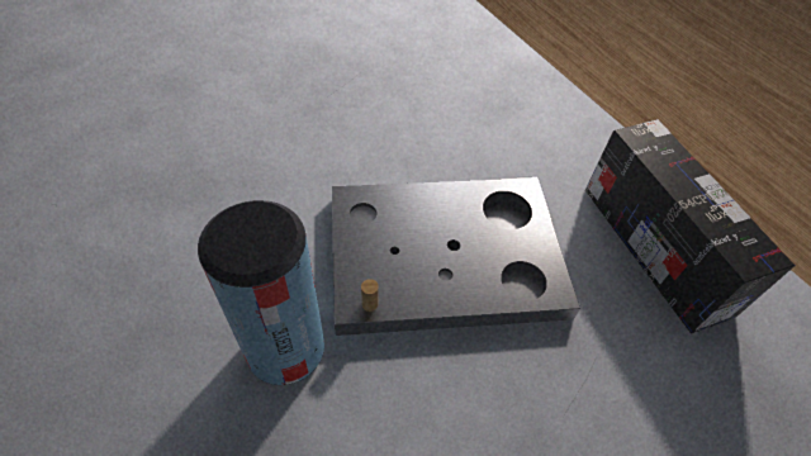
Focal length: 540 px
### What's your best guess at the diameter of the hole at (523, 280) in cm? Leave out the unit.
3.4

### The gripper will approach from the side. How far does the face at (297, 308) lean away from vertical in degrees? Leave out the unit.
0

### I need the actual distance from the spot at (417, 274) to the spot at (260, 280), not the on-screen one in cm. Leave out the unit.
16.1

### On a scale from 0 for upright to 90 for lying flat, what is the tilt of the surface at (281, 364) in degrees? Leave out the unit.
0

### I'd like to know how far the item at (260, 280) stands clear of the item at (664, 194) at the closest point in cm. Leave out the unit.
25.4

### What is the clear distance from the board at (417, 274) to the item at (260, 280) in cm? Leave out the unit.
0.9

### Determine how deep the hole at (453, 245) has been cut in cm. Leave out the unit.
1.1

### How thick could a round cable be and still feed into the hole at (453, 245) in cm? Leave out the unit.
1.1

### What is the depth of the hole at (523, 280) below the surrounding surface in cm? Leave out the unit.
1.0

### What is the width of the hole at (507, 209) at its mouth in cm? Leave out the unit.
4.1

